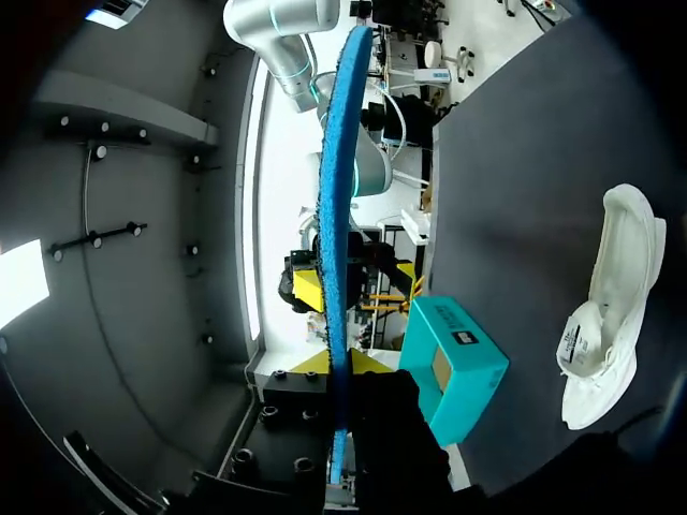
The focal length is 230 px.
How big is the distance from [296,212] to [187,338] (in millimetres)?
2447

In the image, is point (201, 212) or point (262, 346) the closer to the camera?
point (201, 212)

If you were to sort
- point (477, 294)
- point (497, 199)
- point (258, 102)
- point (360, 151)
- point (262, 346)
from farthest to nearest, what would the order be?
point (262, 346), point (258, 102), point (477, 294), point (497, 199), point (360, 151)

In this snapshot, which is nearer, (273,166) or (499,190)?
(499,190)

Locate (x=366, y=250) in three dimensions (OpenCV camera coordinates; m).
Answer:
(0.030, -0.015, 0.274)

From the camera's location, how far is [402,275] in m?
0.223

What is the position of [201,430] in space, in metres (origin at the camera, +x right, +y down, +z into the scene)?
(-1.951, 2.332, 2.032)

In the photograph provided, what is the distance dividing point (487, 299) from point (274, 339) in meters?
3.788

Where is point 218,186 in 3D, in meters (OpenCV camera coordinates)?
(-1.735, -1.081, 2.725)

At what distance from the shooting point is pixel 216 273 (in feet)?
9.883

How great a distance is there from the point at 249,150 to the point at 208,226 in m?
1.227

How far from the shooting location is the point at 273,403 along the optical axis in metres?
0.073

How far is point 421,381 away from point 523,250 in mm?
555

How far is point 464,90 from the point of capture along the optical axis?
1.577 meters

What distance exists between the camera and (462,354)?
1.261 feet

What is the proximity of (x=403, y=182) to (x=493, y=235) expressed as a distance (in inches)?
105.39

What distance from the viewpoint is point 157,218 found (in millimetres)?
1986

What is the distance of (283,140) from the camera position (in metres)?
2.882

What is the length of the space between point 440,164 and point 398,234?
2366 mm

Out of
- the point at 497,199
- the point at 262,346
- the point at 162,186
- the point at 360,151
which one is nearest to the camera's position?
the point at 360,151

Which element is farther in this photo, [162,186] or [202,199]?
[202,199]

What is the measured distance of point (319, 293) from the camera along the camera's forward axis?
17.5 cm

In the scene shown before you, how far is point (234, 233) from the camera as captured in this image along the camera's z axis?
2.903 meters
